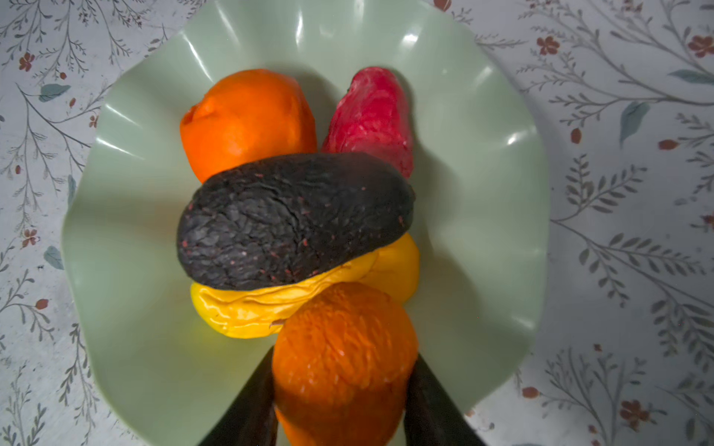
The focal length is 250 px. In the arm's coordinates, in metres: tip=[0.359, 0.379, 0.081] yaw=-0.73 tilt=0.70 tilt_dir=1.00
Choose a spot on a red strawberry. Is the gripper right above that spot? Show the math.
Red strawberry: at (370, 129)
Where the gripper would land: (343, 360)
Error right in the image: about 0.012 m
Error up in the image: about 0.094 m
Image right, in the arm's axes = (cos(yaw), sin(yaw)) = (cos(-0.73), sin(-0.73)) = (0.745, -0.667)
Image up, in the arm's axes = (-sin(yaw), cos(yaw)) = (0.667, 0.745)
Move = error right * image right + error up * image up = 0.012 * (0.745, -0.667) + 0.094 * (0.667, 0.745) = (0.072, 0.062) m
New position = tip + move = (0.359, 0.379) + (0.072, 0.062) = (0.431, 0.441) m
Distance to move = sqrt(0.072^2 + 0.062^2) = 0.095 m
Lined up (within 0.02 m)? 0.095 >= 0.02, so no
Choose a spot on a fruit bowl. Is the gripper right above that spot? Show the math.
Fruit bowl: at (172, 372)
Where the gripper would land: (343, 360)
Error right in the image: about -0.089 m
Error up in the image: about -0.015 m
Image right, in the arm's axes = (cos(yaw), sin(yaw)) = (cos(-0.73), sin(-0.73)) = (0.745, -0.667)
Image up, in the arm's axes = (-sin(yaw), cos(yaw)) = (0.667, 0.745)
Move = error right * image right + error up * image up = -0.089 * (0.745, -0.667) + (-0.015) * (0.667, 0.745) = (-0.076, 0.048) m
New position = tip + move = (0.359, 0.379) + (-0.076, 0.048) = (0.283, 0.427) m
Distance to move = sqrt((-0.076)^2 + 0.048^2) = 0.090 m
Lined up (within 0.02 m)? 0.090 >= 0.02, so no
